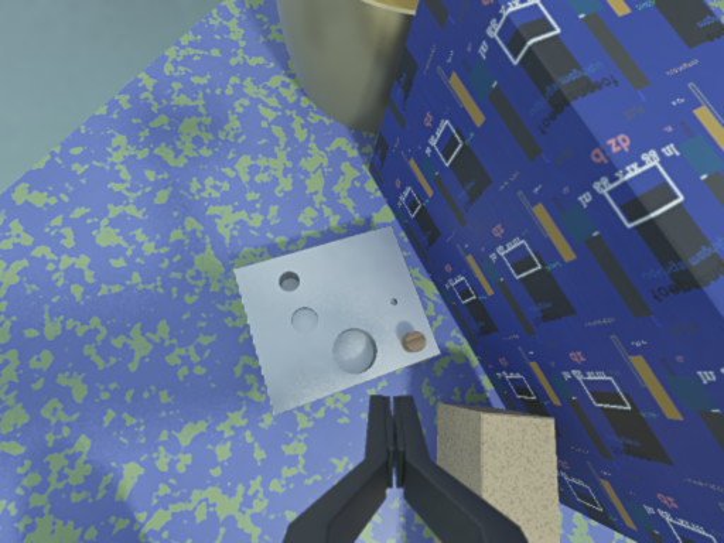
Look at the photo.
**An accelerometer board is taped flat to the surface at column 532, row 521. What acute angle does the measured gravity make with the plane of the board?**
90 degrees.

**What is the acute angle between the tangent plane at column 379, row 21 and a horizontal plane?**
90 degrees.

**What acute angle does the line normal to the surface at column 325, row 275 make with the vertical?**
0 degrees.

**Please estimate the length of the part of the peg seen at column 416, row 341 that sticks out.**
0.01 m.

